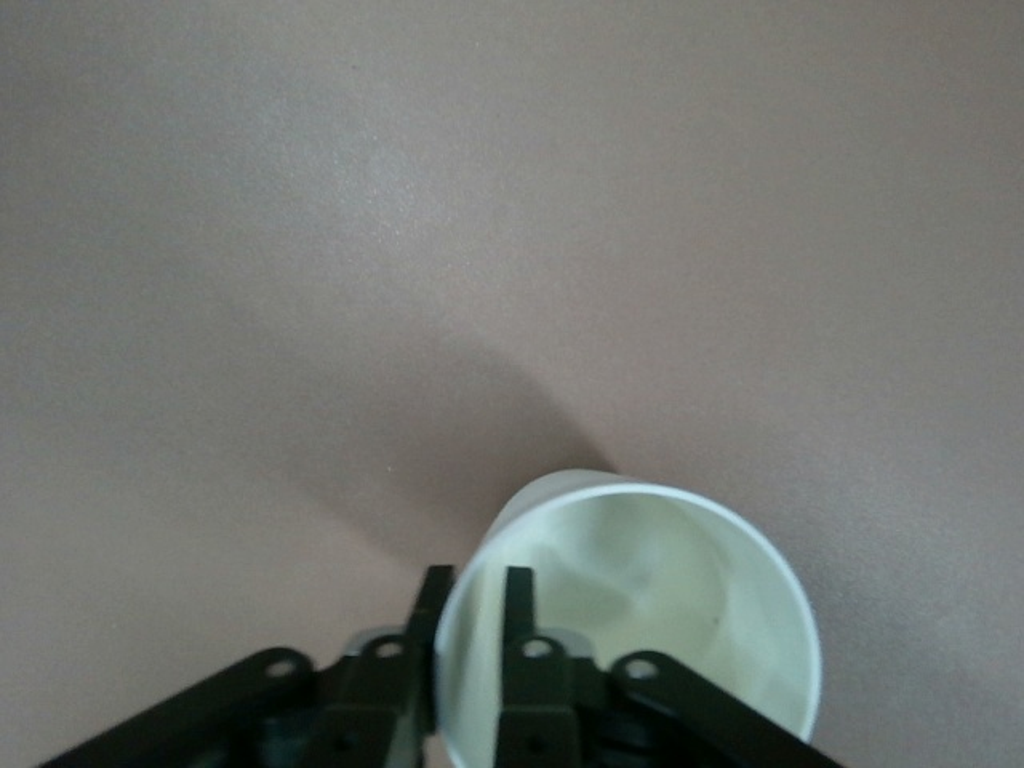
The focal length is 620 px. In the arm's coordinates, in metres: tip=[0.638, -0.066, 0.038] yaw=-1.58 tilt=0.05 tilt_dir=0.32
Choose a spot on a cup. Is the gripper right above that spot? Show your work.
Cup: pixel (645, 567)
Going straight down, the gripper lands at: (478, 625)
Gap right in the picture ≈ 0.051 m
Gap up in the picture ≈ 0.004 m
Picture right, in the arm's axes = (cos(yaw), sin(yaw)) = (cos(-1.58), sin(-1.58)) = (-0.009, -1.000)
Picture up, in the arm's axes = (-sin(yaw), cos(yaw)) = (1.000, -0.009)
Move = gap right × picture right + gap up × picture up = 0.051 × (-0.009, -1.000) + 0.004 × (1.000, -0.009) = (0.004, -0.051) m
Target = tip + move = (0.638, -0.066) + (0.004, -0.051) = (0.642, -0.117) m
Length of the move = √(0.004² + (-0.051)²) = 0.051 m
Lined up (within 0.02 m)? 0.051 ≥ 0.02, so no
